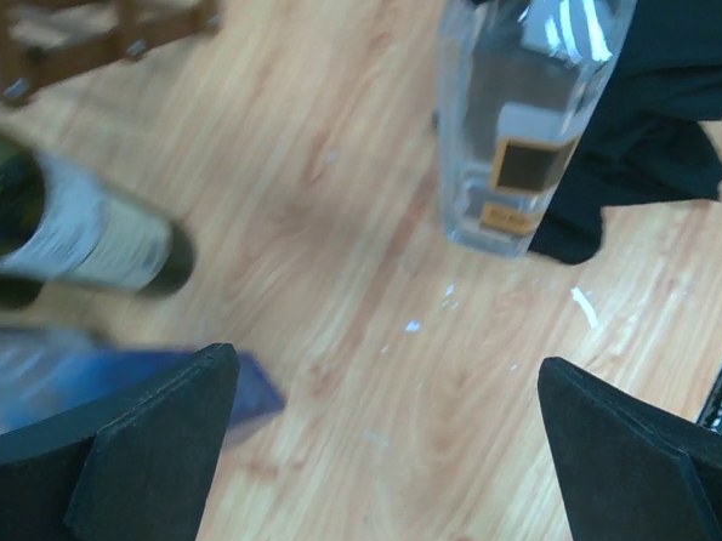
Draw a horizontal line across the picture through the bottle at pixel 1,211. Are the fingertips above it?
no
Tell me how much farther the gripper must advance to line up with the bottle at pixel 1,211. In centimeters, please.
11.2 centimeters
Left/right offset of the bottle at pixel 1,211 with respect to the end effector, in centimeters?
19.3 centimeters left
